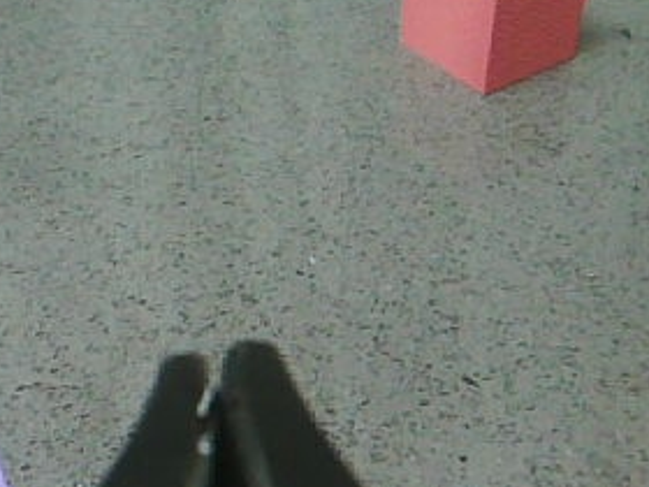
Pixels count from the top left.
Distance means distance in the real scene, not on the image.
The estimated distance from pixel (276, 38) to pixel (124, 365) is nine inches.
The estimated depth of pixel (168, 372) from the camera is four inches.
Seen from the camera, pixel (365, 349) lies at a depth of sixteen inches.
